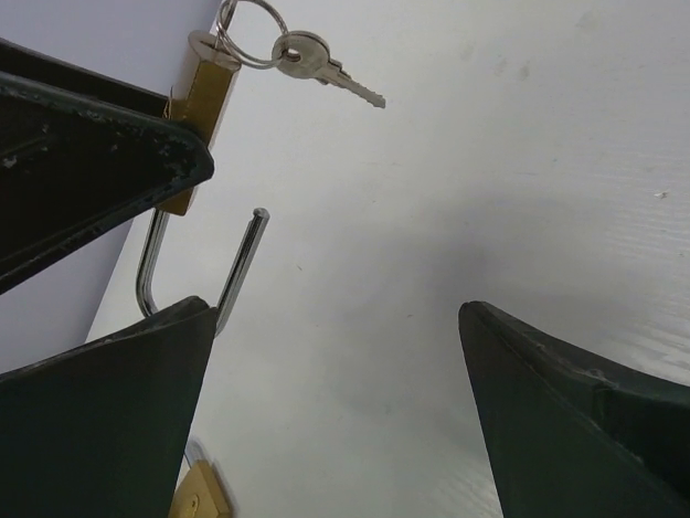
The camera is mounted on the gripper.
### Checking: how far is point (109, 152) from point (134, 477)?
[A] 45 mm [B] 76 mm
B

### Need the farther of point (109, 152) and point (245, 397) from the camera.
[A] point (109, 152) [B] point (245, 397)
B

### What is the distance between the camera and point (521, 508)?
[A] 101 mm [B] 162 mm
A

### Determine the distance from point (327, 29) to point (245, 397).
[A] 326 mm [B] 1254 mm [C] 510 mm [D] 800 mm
A

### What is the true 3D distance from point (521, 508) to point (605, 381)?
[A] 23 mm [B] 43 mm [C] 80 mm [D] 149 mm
B

